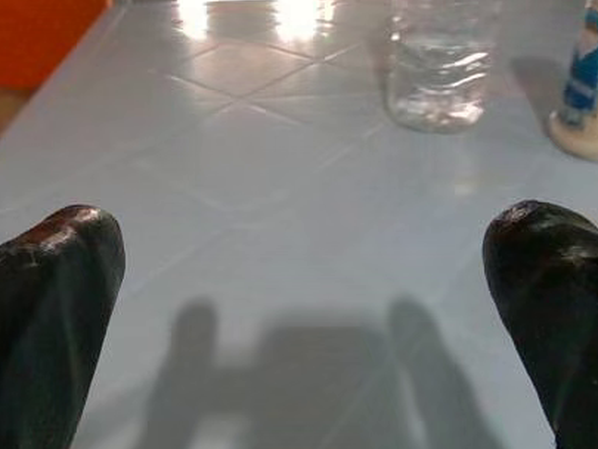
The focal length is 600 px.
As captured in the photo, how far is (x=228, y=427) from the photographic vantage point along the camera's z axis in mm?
195

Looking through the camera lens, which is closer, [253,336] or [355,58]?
[253,336]

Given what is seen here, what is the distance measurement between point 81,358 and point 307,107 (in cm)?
36.6

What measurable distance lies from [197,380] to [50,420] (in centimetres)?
14.1

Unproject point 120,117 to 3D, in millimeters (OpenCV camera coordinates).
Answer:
(-130, -78, 427)

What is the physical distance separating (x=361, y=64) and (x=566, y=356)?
1.500ft

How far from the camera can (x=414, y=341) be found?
0.226m

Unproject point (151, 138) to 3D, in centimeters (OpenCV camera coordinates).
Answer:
(-9.8, -5.7, 39.1)

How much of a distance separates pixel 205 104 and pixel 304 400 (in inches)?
11.45

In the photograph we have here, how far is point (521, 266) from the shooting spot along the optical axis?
0.090m

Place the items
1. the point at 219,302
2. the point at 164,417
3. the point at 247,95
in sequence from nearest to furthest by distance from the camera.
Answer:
the point at 164,417 → the point at 219,302 → the point at 247,95

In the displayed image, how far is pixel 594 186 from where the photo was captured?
0.321 meters

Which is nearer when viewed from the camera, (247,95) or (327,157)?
(327,157)

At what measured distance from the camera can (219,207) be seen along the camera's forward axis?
0.313 metres

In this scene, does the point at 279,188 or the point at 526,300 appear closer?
the point at 526,300

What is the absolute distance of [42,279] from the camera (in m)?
0.071

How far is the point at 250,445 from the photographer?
0.189 meters

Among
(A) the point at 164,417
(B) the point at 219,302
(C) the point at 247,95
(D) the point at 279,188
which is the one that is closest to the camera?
(A) the point at 164,417

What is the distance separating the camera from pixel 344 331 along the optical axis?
9.09 inches

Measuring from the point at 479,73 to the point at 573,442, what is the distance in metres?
0.309

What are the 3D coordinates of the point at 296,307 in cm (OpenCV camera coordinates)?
(-0.2, 3.4, 24.3)

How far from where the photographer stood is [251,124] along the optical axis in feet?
1.335

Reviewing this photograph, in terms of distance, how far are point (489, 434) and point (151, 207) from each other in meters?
0.199
